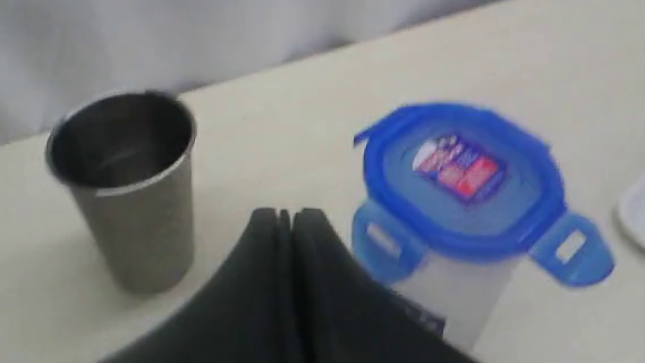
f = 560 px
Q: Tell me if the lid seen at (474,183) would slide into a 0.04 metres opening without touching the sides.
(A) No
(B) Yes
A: A
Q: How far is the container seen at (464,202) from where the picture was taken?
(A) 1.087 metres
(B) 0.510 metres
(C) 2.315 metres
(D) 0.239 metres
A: D
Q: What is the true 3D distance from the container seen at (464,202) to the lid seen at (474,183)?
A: 0.013 metres.
